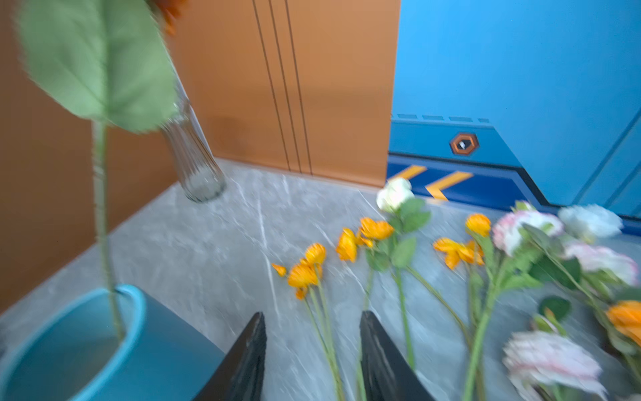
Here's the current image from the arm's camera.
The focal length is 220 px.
Q: How far away does point (x=456, y=108) sit from the point where this was shot, in m? Round it.
A: 0.39
Q: Which is farther away in this picture, point (x=92, y=343) or point (x=409, y=307)?
A: point (x=409, y=307)
Q: Need the closer of point (x=550, y=231) and point (x=211, y=228) to the camera.
A: point (x=550, y=231)
Q: What's the distance to point (x=389, y=268) from the camera position, in m? Round it.
A: 0.37
Q: How far does point (x=135, y=320) lie from the point of view of this shot, in m? Round it.
A: 0.13
Q: Find the distance between point (x=211, y=228) and point (x=409, y=307). I need it in m. Round it.
A: 0.41
